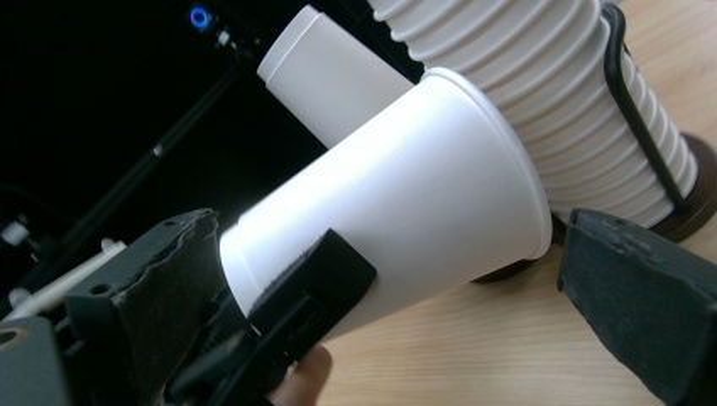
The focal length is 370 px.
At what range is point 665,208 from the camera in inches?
8.55

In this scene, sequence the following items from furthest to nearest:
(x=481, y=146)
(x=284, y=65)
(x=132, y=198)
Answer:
(x=132, y=198)
(x=284, y=65)
(x=481, y=146)

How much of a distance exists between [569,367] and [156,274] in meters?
0.24

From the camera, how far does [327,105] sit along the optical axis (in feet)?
0.81

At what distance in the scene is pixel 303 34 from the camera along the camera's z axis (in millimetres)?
233

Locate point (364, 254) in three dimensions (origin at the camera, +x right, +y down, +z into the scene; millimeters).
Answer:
(2, 17, 123)

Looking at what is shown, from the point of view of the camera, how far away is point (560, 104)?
18.4 cm

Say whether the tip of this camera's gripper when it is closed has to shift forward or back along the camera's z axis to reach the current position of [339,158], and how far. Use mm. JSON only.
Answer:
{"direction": "forward", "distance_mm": 24}

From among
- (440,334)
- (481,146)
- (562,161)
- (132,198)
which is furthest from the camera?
(132,198)

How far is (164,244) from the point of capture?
0.07 m

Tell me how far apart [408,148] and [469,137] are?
0.065 ft

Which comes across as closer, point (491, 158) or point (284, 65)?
point (491, 158)

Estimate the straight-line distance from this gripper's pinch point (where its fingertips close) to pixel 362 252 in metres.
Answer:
0.02

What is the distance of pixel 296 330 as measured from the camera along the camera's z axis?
11.6cm

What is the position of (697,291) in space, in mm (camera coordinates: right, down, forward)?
(53, 14, 57)

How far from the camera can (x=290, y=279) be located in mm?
114

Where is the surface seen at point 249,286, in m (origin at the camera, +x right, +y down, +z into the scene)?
(-0.038, 0.030, 0.130)

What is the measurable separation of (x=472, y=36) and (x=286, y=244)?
0.421 feet

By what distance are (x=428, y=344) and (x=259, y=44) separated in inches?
52.54

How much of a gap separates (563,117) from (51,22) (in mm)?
1366

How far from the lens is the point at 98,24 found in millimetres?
1107

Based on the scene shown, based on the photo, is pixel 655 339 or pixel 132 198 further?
pixel 132 198

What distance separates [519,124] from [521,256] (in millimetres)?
85

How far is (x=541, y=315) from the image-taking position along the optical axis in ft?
0.84

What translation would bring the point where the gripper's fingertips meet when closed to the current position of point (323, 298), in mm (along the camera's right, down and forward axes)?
(-19, 24, 4)

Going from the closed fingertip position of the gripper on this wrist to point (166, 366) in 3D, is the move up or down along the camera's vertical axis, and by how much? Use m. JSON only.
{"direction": "down", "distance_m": 0.024}

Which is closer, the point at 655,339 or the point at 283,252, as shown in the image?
the point at 655,339
